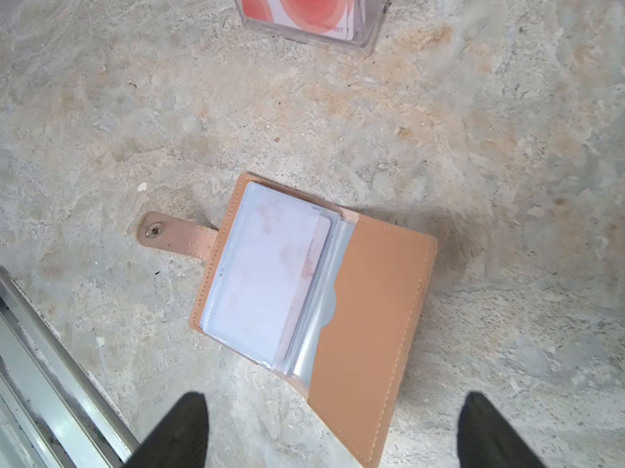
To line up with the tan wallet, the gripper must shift right.
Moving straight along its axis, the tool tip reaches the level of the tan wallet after 10.9 cm.
